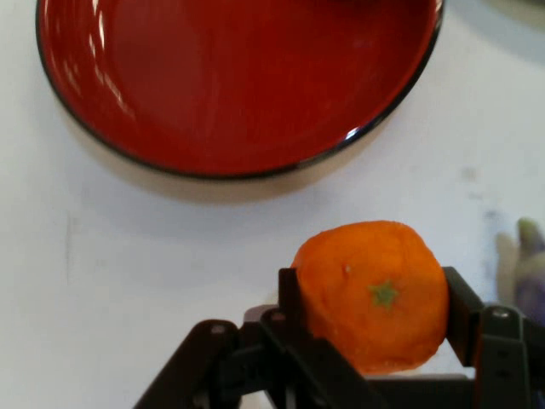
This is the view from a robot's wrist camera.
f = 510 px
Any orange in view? Yes.
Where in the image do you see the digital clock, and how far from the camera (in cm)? I can't spot any digital clock.
